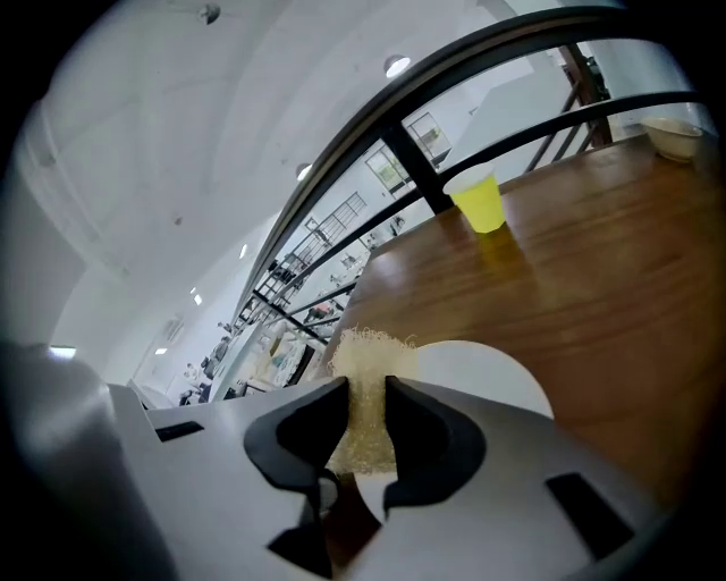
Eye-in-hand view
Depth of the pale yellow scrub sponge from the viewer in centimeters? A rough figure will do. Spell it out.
Ten centimetres
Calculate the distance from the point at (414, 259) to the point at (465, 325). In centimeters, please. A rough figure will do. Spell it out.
Sixteen centimetres
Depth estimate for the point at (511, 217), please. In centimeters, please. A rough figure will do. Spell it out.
Nineteen centimetres
